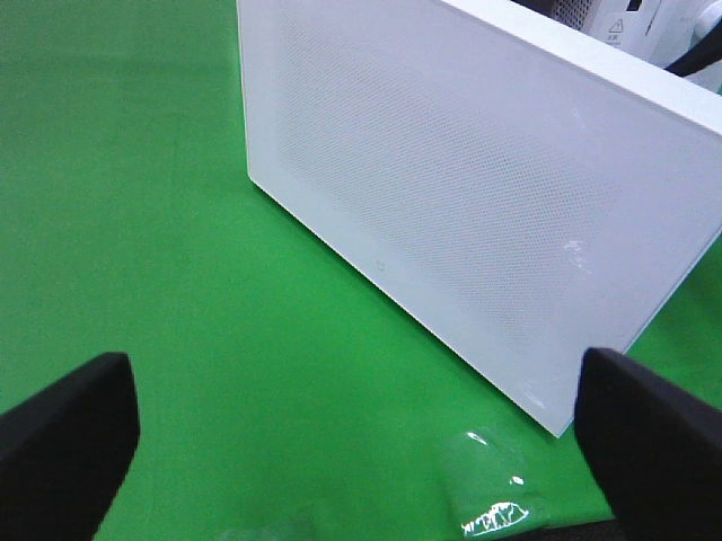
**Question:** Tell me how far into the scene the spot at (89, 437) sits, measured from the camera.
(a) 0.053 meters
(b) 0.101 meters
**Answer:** b

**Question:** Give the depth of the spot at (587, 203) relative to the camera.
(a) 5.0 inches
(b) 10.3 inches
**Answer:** b

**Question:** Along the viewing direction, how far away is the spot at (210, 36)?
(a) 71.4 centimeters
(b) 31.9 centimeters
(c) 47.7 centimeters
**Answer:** a

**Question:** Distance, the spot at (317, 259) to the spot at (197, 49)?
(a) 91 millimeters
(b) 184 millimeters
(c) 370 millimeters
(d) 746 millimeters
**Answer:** c

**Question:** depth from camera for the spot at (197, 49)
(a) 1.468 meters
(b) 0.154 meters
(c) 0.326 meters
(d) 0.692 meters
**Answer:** d

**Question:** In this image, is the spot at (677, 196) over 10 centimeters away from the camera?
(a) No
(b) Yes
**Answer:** b

